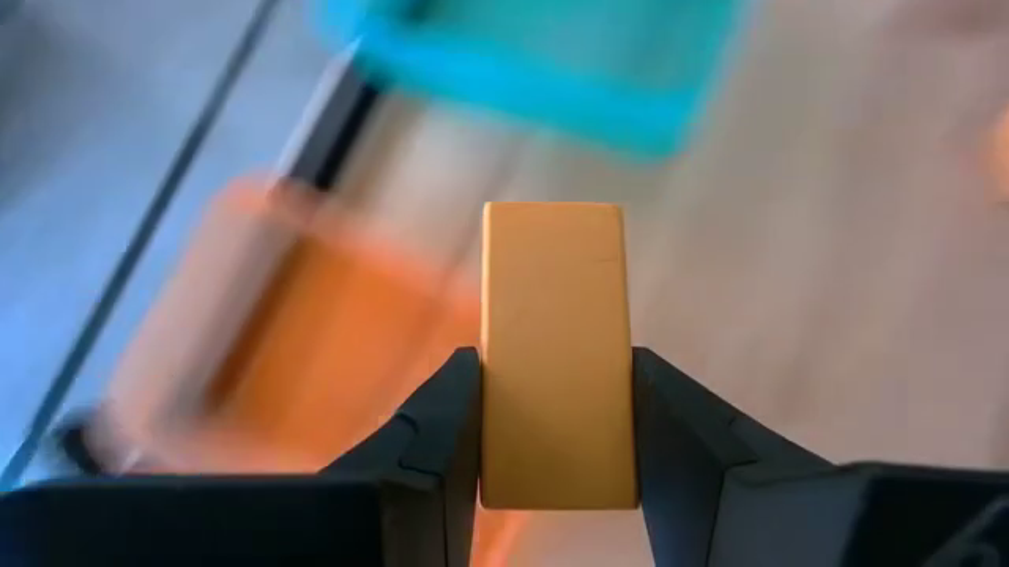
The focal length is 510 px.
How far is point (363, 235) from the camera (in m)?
0.280
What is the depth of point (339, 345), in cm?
27.0
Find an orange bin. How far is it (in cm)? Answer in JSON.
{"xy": [301, 337], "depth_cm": 27.7}
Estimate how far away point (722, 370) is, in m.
0.216
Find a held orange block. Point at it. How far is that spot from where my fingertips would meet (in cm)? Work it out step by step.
Where the fingertips would meet: at (555, 377), depth ≈ 11.0 cm
Held orange block: at (555, 355), depth ≈ 9.2 cm
Forward = object depth − fingertip depth = 9.2 − 11.0 = -1.8 cm
Right of the fingertips ≈ -0.2 cm
Down from the fingertips ≈ -0.7 cm
Distance = √(forward² + right² + down²) = √((-1.8)² + (-0.2)² + (-0.7)²) = 1.9 cm
